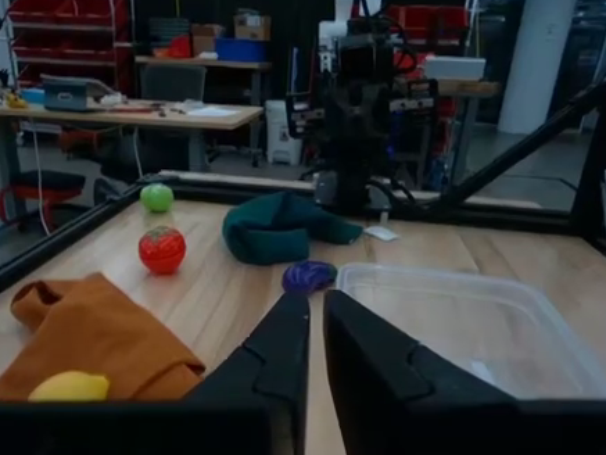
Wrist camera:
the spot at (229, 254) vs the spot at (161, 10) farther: the spot at (161, 10)
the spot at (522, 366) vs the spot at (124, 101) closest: the spot at (522, 366)
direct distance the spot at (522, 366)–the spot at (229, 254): 35 cm
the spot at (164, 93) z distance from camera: 297 cm
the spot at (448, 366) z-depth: 7 cm
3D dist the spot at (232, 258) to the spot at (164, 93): 271 cm
